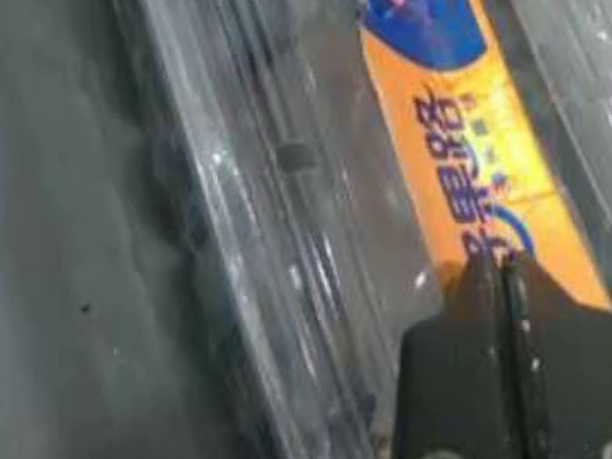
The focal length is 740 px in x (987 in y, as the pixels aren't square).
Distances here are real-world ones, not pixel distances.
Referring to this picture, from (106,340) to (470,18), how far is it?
9.2 cm

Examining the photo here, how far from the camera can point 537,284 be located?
0.409ft

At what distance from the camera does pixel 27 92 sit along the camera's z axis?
0.453 ft

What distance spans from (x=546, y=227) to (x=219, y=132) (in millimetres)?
68

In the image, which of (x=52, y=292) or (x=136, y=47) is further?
(x=136, y=47)

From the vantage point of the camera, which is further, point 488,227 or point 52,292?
point 488,227

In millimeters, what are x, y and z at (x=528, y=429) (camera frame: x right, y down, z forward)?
(31, 21, 101)

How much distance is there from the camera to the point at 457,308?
124 mm

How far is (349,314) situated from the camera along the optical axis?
0.139 metres

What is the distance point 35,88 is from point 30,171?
1.4 centimetres

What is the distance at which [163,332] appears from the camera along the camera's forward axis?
135 mm

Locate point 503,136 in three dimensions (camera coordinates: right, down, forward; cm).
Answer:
(4.3, -1.5, 15.5)

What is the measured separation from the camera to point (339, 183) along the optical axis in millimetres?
146

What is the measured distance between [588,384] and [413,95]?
0.217 feet

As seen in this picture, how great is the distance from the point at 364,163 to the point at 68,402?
6.3 centimetres

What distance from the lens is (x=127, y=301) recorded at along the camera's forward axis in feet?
0.436

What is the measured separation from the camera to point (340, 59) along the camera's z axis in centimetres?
15.3

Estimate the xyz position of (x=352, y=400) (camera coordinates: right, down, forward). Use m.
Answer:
(0.009, 0.023, 0.135)

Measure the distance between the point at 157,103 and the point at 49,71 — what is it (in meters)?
0.019

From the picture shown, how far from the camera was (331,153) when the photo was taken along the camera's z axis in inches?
5.80
